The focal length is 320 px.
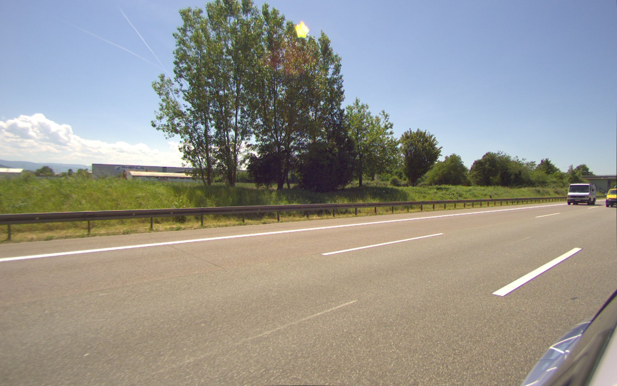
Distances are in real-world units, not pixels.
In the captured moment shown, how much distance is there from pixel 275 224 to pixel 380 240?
5725 mm

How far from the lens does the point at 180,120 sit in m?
23.3

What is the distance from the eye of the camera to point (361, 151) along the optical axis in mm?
33919

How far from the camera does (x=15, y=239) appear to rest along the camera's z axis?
30.0 feet

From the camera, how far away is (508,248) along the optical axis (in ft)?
27.2

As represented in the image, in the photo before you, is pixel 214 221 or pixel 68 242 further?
pixel 214 221

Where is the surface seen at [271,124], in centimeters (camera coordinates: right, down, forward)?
(-254, -479, 2450)

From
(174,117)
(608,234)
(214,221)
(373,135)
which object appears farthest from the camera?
(373,135)

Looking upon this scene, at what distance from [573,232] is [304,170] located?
17.6 metres

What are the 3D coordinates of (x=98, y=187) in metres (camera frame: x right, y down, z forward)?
(-9.59, -0.08, 14.88)

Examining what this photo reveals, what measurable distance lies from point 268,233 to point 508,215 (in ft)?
52.2

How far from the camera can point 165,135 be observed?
22.5 meters

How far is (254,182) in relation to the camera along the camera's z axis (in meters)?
24.6

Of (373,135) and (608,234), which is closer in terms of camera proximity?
(608,234)

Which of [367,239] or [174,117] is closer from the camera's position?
[367,239]

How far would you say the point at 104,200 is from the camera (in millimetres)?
13940

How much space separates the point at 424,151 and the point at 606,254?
3264 cm

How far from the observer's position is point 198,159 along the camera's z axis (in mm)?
23050

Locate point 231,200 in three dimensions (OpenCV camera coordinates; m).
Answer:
(-4.02, 0.58, 17.54)

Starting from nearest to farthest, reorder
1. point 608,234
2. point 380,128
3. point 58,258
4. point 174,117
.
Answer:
point 58,258 < point 608,234 < point 174,117 < point 380,128

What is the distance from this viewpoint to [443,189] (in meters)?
36.2

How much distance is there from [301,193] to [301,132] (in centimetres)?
534

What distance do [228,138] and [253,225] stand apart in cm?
1309
